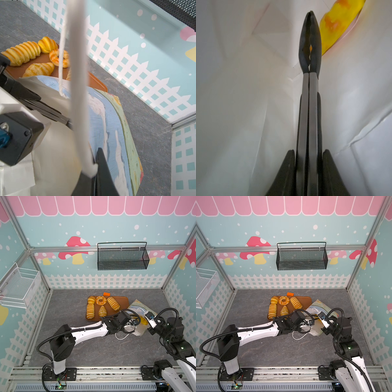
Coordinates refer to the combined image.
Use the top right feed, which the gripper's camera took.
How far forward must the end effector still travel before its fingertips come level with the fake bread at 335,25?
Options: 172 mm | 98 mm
172 mm
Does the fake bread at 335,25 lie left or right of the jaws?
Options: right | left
right
